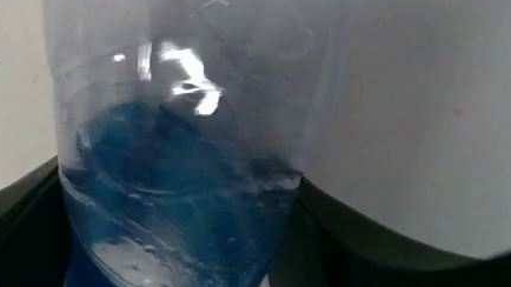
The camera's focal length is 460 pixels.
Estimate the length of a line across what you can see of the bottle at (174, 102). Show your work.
True size ≈ 8.9 cm
Edges: (55, 102), (332, 102)
Size in pixels = 332 − 55 = 277 px
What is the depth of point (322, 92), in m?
0.132
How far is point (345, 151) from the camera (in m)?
0.140
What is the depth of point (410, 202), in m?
0.144
